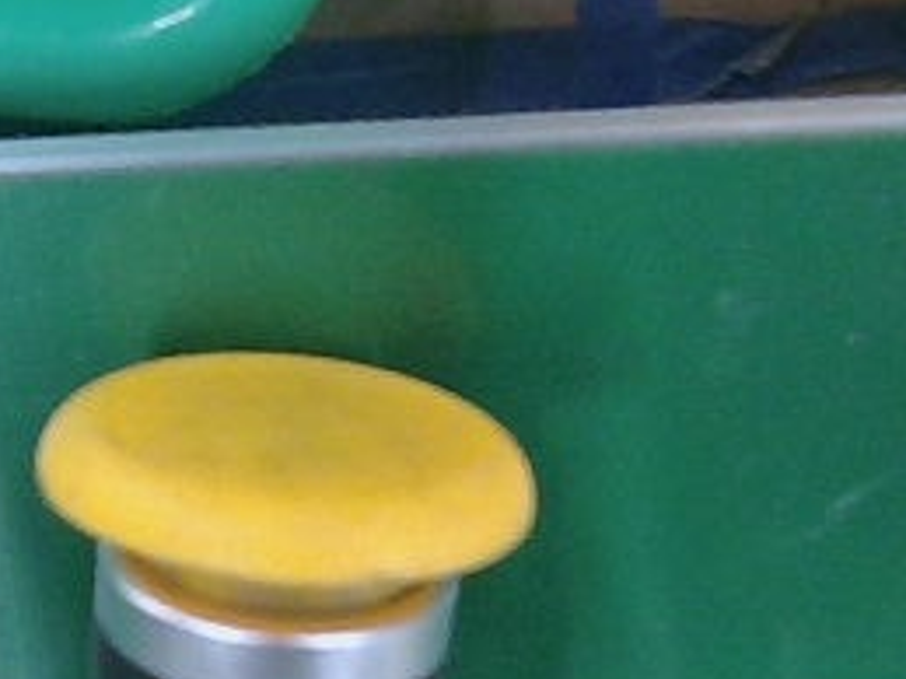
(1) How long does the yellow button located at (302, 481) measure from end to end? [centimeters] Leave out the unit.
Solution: 4.2
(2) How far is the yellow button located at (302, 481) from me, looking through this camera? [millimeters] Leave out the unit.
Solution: 132
